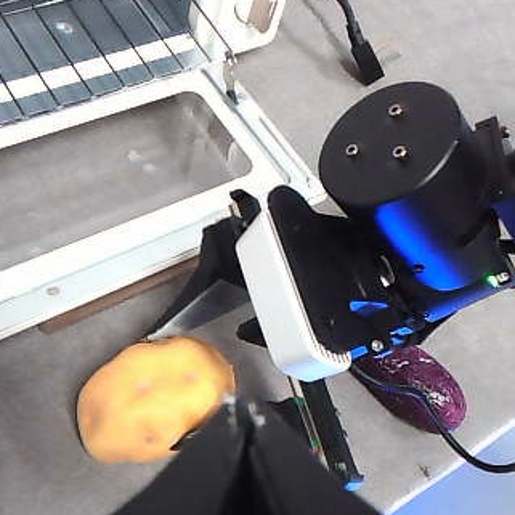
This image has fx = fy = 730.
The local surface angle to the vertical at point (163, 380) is 84 deg.
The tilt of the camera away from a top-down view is 35 deg.
